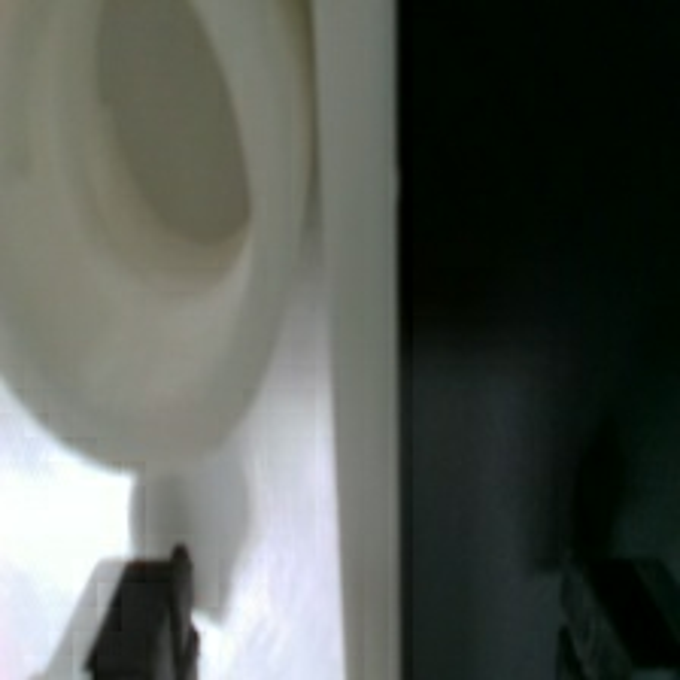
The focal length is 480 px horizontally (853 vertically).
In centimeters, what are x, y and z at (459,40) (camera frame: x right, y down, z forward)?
(1.6, -2.3, 6.8)

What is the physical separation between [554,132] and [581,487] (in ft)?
0.12

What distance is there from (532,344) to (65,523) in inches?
3.41

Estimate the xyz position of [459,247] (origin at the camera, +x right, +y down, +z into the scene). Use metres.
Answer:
(0.018, -0.008, 0.075)

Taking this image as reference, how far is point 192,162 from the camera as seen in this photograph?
7.1 centimetres

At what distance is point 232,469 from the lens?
0.284ft

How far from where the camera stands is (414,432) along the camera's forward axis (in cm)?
8.4

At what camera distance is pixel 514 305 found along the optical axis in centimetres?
7.7

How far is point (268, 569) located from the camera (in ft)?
0.30

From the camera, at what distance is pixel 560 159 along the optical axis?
7.1cm

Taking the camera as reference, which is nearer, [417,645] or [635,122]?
[635,122]

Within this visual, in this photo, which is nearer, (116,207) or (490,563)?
(116,207)

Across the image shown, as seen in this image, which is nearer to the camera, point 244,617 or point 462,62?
point 462,62

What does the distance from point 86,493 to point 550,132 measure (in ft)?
0.28

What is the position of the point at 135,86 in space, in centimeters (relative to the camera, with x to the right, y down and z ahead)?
(-3.0, -2.0, 6.8)

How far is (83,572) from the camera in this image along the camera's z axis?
3.68 inches

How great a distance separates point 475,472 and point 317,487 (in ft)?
0.09

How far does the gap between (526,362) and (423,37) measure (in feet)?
0.11

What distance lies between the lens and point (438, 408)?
8.3cm

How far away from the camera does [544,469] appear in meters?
0.09

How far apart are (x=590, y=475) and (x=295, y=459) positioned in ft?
0.17
